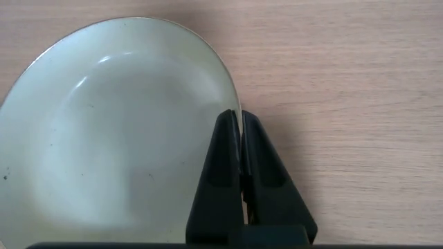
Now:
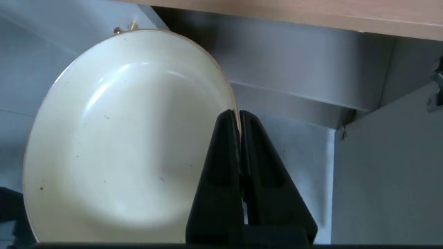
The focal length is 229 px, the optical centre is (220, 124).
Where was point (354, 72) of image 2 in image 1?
hidden
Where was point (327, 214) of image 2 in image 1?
out of view
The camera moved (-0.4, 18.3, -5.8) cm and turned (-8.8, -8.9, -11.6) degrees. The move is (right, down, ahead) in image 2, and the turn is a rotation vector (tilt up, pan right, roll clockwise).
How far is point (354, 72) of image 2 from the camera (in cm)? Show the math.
Same point in image 1: hidden, so can't triangulate
Estimated depth ≈ 46.9 cm
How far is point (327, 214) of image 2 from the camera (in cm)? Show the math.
Same point in image 1: out of view, so can't triangulate
Estimated depth ≈ 82.1 cm
